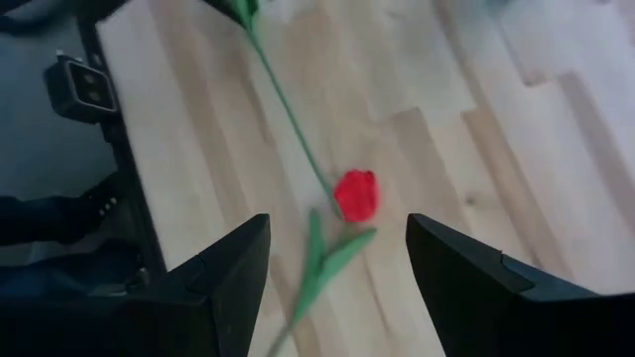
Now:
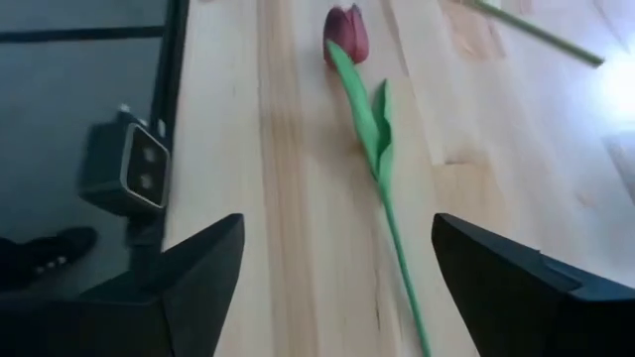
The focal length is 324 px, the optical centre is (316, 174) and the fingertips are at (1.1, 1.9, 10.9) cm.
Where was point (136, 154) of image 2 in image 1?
[79, 80]
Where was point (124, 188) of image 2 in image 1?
[80, 102]
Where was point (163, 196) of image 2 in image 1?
[113, 104]
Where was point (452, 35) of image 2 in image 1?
out of view
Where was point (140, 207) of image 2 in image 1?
[100, 113]
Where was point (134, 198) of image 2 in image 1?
[91, 108]
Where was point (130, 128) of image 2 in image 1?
[66, 64]
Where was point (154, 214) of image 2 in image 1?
[112, 116]
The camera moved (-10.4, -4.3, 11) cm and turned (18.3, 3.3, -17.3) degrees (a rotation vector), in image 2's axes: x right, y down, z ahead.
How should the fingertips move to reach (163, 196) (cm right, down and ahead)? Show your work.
In image 1: (113, 104)
Lens distortion: small
Without the rotation = (113, 104) rotated by (-18.3, -3.3, 17.3) degrees = (111, 147)
Shift in x = 111 - 163 = -52 px
Pixels from centre = 111 - 316 = -205 px
Depth = (focal length * move right - pixels from centre * move ahead) / shift = (324 * (-10.4) - (-205) * 11) / (-52) = (-3369.6 - (-2255)) / (-52) = -1114.6 / (-52) = 21.4 cm
Right of the camera = (x - centre x) * depth / focal length = (163 - 316) * 21.4 / 324 = -10.1 cm
Down from the camera = (y - centre y) * depth / focal length = (196 - 174) * 21.4 / 324 = 1.5 cm
Offset = (right, down, depth) - fingertips = (-10.1, 1.5, 21.4) - (1.1, 1.9, 10.9) = (-11.2, -0.4, 10.5) cm
Between the fingers? no
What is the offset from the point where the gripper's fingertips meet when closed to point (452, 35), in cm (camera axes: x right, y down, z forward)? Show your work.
In image 1: out of view, so can't triangulate
Estimated depth ≈ 29.0 cm
Right of the camera ≈ 12.4 cm
Down from the camera ≈ -12.7 cm
Offset = (right, down, depth) - fingertips = (12.4, -12.7, 29.0) - (1.1, 1.9, 10.9) = (11.3, -14.6, 18.1) cm
Between the fingers? no
